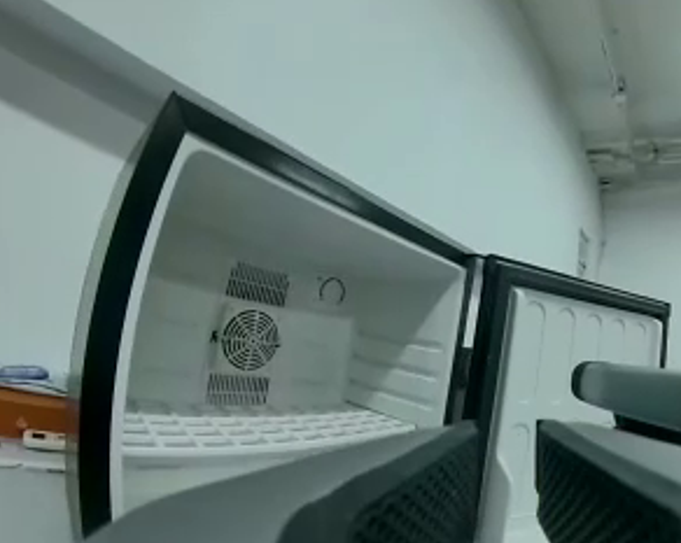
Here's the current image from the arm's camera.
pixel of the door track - not in this picture
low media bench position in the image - no low media bench in this image
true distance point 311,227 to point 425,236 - 14 cm
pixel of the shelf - 232,427
